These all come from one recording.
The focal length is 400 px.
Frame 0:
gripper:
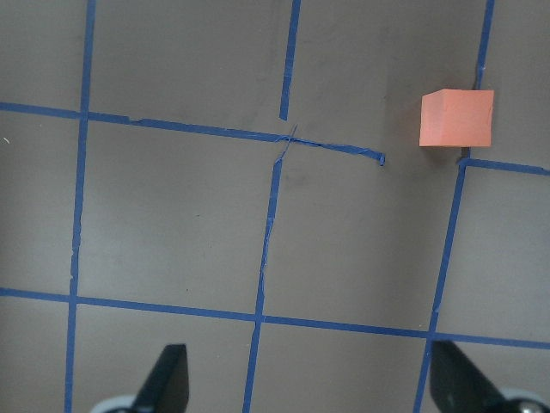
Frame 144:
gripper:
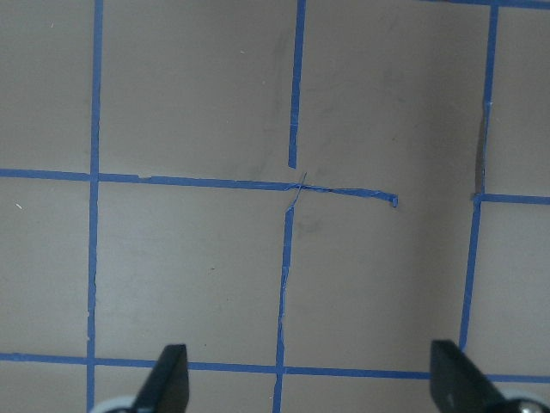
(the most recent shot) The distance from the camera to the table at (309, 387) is 51.8 centimeters.
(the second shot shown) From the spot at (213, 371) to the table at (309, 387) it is 12.7 centimeters.
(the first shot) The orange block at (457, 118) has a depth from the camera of 44.3 centimeters.
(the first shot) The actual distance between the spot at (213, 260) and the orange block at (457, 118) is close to 33.7 centimeters.
